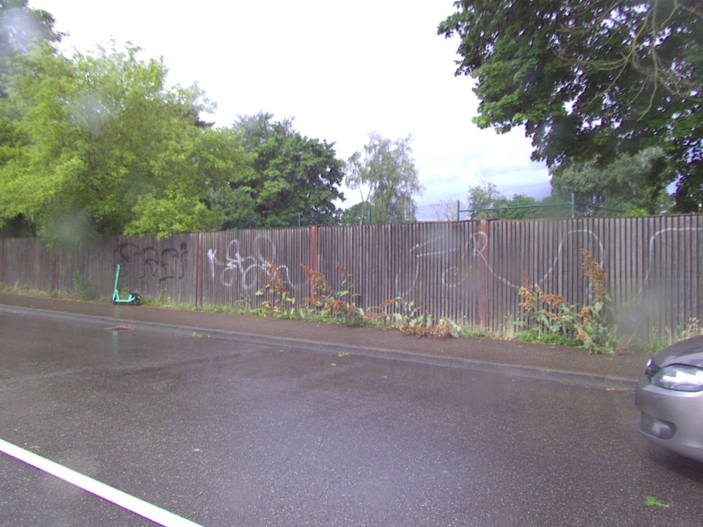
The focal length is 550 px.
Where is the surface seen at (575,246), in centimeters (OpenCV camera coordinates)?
(373, -28, 933)

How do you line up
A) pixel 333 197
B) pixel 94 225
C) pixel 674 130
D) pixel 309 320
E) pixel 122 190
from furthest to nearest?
1. pixel 333 197
2. pixel 94 225
3. pixel 122 190
4. pixel 674 130
5. pixel 309 320

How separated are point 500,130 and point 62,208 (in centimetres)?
1346

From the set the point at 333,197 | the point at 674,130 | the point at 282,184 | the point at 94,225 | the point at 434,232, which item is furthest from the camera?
the point at 333,197

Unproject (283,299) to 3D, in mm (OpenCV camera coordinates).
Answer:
(-1602, 827, 12946)

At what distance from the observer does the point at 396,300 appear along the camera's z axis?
1126 centimetres

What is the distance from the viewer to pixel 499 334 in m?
9.74

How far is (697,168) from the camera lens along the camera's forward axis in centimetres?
1800

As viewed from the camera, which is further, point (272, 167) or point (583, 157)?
point (272, 167)

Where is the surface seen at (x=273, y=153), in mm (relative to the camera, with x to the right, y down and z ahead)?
(-9561, -12981, 66112)

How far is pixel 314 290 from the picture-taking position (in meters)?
12.4

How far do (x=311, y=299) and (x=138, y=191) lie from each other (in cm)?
838

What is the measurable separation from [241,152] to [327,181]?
53.3 metres

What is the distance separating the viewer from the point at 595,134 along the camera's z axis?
51.2ft

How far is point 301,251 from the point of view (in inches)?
497

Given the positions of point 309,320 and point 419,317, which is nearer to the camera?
point 419,317

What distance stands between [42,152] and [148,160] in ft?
9.91

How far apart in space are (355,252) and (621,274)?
5.11 m

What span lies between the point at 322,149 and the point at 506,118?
54805 mm

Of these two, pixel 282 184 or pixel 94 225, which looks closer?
pixel 94 225

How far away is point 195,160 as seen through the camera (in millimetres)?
18024

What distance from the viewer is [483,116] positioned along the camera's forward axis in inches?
600

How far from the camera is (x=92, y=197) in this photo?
16013mm
